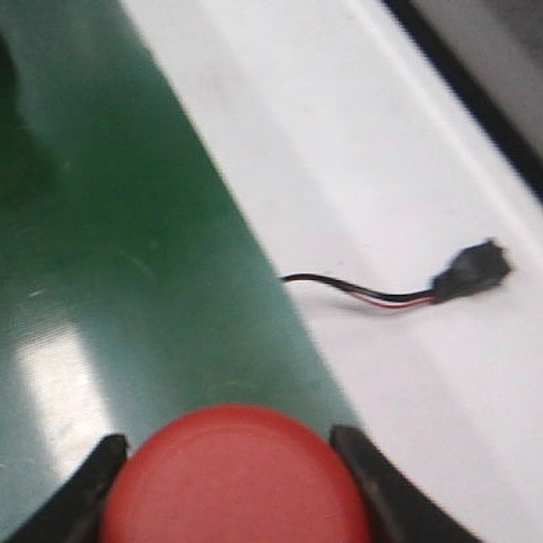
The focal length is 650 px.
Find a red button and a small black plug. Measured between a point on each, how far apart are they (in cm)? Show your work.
Red button: at (234, 531), depth: about 8.5 cm
Small black plug: at (478, 268), depth: about 30.8 cm
Offset in the image plane: about 12.6 cm
Depth offset = 30.8 - 8.5 = 22.3 cm
Straight-line distance = sqrt(offset in the image plane^2 + depth offset^2) = sqrt(12.6^2 + 22.3^2) = 25.6 cm
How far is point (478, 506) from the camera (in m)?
0.27
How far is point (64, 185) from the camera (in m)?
0.24
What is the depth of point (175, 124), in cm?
26.0
